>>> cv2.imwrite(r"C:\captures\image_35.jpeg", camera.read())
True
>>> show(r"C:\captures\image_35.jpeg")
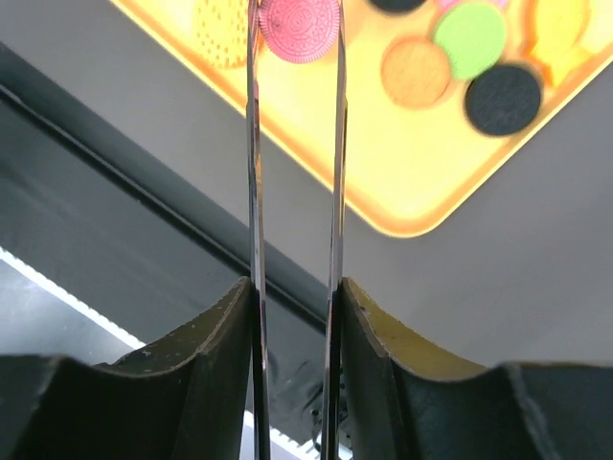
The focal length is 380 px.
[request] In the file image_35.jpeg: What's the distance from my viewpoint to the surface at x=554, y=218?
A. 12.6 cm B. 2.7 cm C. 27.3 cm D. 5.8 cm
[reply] C. 27.3 cm
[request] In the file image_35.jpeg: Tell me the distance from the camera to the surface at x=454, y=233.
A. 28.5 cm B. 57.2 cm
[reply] A. 28.5 cm
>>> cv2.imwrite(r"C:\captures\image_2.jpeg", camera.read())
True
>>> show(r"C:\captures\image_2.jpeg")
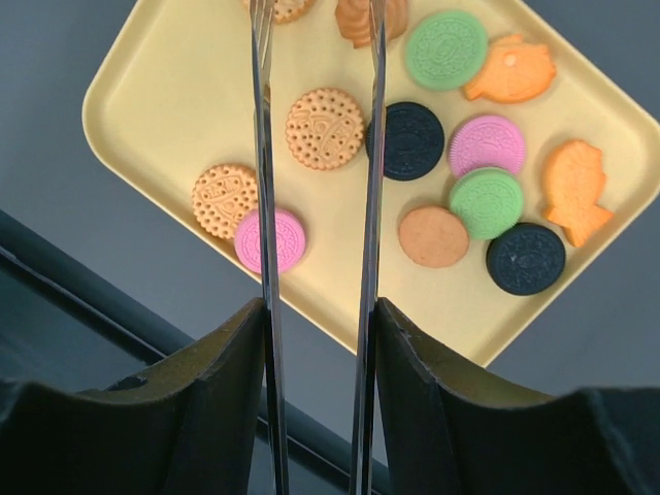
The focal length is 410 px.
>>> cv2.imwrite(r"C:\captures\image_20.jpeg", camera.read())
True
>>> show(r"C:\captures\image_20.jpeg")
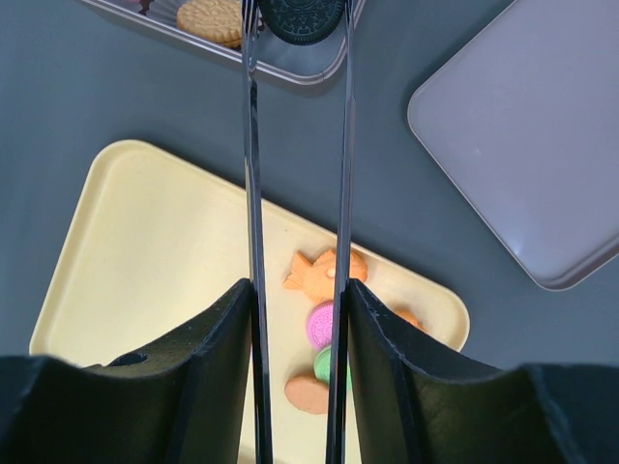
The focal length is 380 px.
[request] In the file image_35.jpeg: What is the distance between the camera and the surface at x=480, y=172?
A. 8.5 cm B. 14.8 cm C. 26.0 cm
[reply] C. 26.0 cm
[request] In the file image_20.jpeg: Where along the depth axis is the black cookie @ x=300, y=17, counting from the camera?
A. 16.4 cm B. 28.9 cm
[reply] A. 16.4 cm
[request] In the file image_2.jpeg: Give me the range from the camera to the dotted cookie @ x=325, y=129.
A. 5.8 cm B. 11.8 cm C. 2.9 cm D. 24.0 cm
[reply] D. 24.0 cm
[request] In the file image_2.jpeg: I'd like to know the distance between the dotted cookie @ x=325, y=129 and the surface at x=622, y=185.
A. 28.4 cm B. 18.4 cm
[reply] B. 18.4 cm
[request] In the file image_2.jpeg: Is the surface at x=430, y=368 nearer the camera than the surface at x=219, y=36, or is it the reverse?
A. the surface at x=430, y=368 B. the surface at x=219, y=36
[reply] A. the surface at x=430, y=368
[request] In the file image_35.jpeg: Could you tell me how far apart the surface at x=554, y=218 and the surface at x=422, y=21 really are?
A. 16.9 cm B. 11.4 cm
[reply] A. 16.9 cm
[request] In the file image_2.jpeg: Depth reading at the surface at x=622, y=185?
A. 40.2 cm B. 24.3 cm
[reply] B. 24.3 cm
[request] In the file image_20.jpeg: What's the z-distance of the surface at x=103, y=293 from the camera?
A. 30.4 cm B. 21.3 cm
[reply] A. 30.4 cm
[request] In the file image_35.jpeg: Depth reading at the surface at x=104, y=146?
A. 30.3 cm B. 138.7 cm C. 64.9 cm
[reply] A. 30.3 cm
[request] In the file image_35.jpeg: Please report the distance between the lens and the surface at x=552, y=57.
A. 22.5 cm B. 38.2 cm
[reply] A. 22.5 cm
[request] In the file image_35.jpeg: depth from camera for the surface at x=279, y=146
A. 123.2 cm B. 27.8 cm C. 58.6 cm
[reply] B. 27.8 cm
